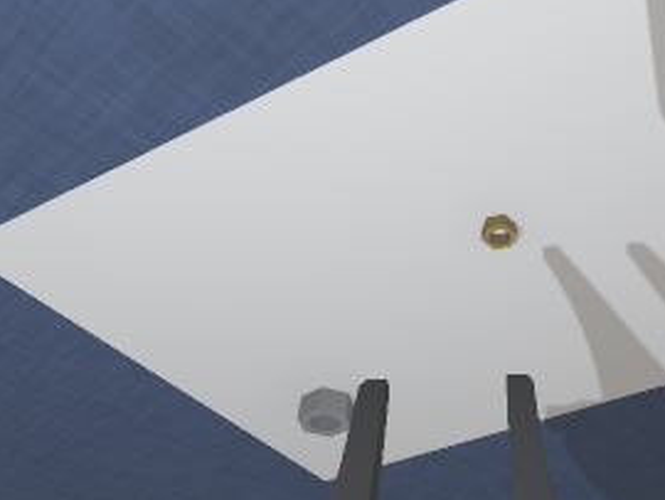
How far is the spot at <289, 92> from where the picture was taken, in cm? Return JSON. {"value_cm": 22}
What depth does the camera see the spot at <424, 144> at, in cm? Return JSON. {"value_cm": 22}
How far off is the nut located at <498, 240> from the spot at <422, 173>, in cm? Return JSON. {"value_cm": 4}
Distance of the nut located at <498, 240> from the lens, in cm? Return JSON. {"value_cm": 25}
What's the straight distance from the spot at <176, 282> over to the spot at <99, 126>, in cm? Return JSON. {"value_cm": 8}
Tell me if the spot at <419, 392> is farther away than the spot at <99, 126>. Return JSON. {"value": true}
